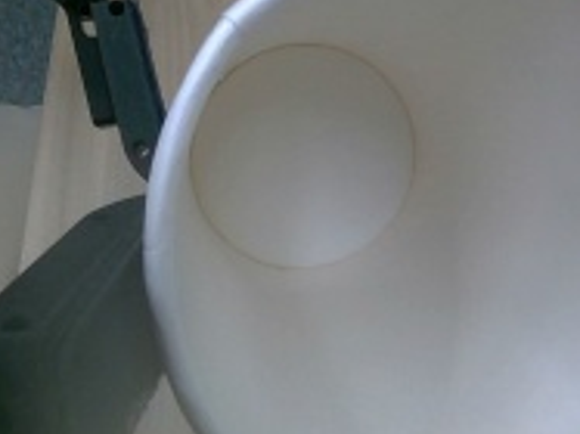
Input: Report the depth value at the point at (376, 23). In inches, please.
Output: 3.8in
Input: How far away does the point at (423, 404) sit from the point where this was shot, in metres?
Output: 0.113m
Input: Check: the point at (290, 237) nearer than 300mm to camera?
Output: yes
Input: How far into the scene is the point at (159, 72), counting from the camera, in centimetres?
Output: 28.0cm
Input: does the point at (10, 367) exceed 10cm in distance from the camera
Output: no
